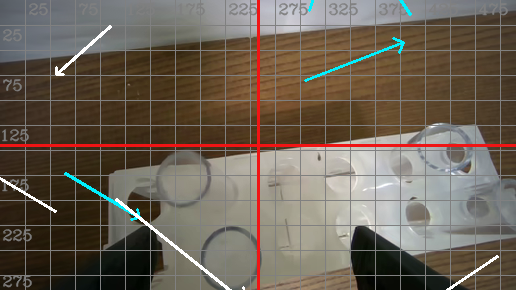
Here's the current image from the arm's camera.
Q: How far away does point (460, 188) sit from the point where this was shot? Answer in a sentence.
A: It's about 13 centimetres away.
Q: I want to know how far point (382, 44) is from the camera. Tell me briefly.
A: Close to 26 centimetres.
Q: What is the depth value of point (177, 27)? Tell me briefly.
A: Approximately 23 centimetres.
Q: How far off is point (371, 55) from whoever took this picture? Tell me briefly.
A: Depth: 26 centimetres.
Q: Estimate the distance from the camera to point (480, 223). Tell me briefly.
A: About 12 centimetres from the camera.
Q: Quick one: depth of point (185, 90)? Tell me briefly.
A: Somewhere near 23 centimetres.
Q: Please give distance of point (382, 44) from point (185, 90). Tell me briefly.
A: Estimated: 20 centimetres.
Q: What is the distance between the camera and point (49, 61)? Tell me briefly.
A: Depth: 23 centimetres.
